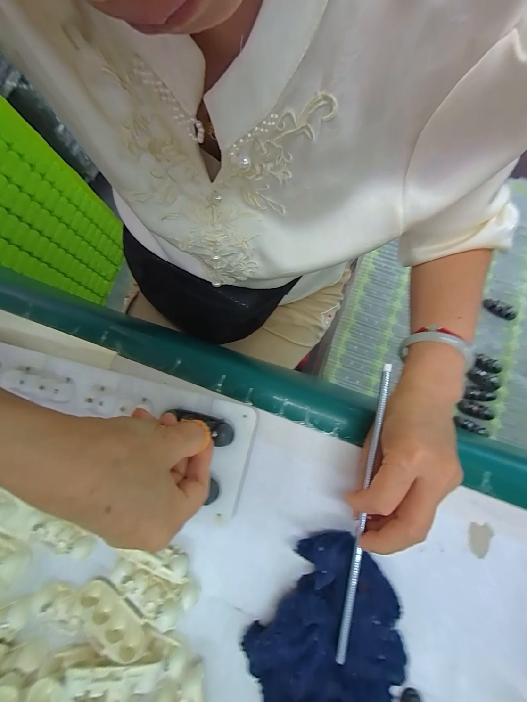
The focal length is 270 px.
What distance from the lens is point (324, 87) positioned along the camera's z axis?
0.531 ft

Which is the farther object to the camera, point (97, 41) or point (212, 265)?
point (212, 265)

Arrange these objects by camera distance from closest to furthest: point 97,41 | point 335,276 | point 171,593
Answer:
point 97,41
point 171,593
point 335,276

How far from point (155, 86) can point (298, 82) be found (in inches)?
3.35

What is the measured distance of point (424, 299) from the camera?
267 millimetres

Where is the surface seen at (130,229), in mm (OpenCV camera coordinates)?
(-152, -138, 304)

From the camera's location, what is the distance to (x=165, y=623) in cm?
19.6

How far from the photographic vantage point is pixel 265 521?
23.0 centimetres

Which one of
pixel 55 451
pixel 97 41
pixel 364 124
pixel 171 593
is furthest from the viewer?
pixel 171 593

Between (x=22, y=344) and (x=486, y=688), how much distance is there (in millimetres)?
493

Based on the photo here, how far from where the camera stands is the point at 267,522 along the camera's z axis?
9.07 inches

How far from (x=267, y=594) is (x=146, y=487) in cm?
17.5

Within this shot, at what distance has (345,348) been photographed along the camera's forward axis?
514 millimetres

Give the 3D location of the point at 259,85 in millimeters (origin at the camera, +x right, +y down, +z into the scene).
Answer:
(-2, -144, 144)

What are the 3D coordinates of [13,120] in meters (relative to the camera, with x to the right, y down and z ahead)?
(-0.678, -0.626, 0.722)

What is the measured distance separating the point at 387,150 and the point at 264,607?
14.90 inches

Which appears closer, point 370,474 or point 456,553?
point 370,474

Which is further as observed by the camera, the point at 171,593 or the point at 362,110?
the point at 171,593

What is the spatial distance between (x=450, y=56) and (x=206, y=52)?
0.137m

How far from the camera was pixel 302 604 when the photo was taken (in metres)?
0.207

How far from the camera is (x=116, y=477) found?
126mm

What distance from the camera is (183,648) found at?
213 mm

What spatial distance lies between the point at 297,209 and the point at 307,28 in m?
0.111
